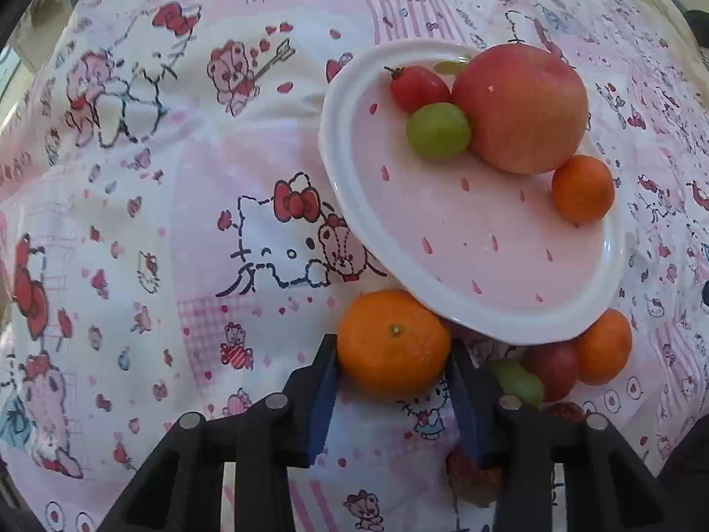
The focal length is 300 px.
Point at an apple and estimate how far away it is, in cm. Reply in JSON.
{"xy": [520, 107], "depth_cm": 11.9}
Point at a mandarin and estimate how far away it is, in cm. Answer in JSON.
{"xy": [393, 341], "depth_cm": 9.9}
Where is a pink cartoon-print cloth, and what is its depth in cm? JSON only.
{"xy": [195, 249], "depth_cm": 10.6}
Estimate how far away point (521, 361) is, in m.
0.131
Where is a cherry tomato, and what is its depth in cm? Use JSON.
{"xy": [418, 88], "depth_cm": 14.4}
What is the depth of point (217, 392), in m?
0.104
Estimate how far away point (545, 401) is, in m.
0.126
